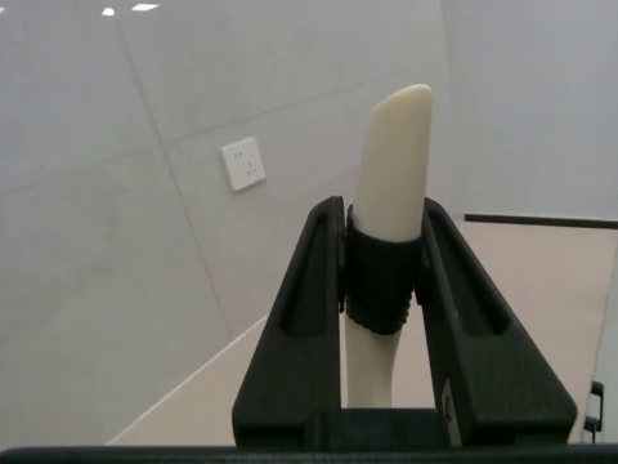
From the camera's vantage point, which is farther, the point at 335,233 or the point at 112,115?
the point at 112,115

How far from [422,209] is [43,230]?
0.534m

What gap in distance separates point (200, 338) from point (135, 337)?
4.39 inches

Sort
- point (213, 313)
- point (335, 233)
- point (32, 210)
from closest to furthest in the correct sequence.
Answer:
point (335, 233), point (32, 210), point (213, 313)

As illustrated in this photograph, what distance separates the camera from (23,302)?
503mm

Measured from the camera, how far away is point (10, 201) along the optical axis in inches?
19.23

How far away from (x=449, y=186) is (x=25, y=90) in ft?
3.854

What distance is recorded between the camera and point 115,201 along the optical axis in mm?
575

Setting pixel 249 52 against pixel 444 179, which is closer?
pixel 249 52

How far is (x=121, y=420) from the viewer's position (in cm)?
59.9

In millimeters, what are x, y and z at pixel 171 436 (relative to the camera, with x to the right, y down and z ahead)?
(-183, 275, 569)

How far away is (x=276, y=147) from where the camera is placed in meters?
0.799

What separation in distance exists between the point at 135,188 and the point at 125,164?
0.116 ft

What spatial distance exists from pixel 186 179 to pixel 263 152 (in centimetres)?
17.0

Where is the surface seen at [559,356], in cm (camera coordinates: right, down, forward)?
(33.2, 16.5, 51.7)

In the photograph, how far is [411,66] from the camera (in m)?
1.170

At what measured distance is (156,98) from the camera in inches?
23.97

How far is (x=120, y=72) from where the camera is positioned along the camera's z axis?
0.569 m

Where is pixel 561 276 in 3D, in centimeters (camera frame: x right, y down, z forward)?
(44.0, 7.8, 68.2)

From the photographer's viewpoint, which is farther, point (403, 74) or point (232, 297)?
point (403, 74)

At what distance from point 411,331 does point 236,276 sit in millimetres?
316

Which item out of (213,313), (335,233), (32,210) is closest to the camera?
(335,233)

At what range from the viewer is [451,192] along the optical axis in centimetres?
137.2
